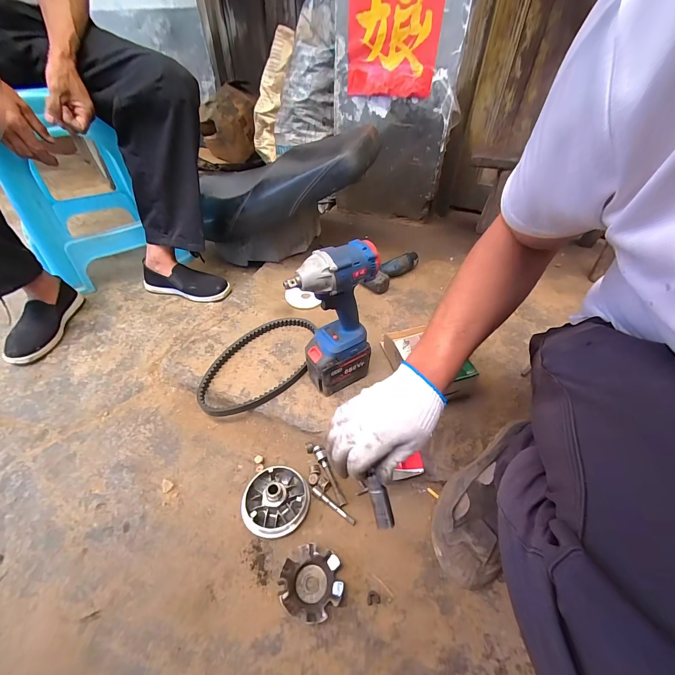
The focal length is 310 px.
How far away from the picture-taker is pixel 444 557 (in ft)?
1.399

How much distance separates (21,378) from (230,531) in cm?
62.6

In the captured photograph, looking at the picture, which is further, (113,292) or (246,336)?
(113,292)

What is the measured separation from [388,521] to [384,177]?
3.461ft

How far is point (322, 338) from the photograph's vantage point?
1.821ft

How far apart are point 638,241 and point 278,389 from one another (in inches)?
21.51

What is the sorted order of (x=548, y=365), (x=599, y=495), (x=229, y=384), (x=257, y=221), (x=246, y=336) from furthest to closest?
(x=257, y=221) > (x=246, y=336) > (x=229, y=384) > (x=548, y=365) > (x=599, y=495)

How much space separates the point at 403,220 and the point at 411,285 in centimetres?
38.5

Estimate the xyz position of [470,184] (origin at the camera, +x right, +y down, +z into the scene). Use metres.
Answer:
(0.520, -0.599, 1.217)

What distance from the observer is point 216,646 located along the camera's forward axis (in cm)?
38.1

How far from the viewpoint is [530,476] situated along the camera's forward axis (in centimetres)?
22.6

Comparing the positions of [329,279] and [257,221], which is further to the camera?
[257,221]

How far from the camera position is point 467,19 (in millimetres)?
812

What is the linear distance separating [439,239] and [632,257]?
1011mm

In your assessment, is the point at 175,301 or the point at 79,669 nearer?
the point at 79,669

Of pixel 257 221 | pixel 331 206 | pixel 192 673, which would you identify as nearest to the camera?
pixel 192 673

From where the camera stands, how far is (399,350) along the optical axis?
61.3cm

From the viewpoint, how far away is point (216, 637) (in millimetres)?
387

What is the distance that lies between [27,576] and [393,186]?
1260 millimetres

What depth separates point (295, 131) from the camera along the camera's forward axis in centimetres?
126.9

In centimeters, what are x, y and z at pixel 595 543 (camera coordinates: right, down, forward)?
(11.4, 9.1, 13.7)

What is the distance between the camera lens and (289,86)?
4.095 feet

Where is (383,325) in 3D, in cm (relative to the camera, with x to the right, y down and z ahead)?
(11.1, -2.8, 75.2)
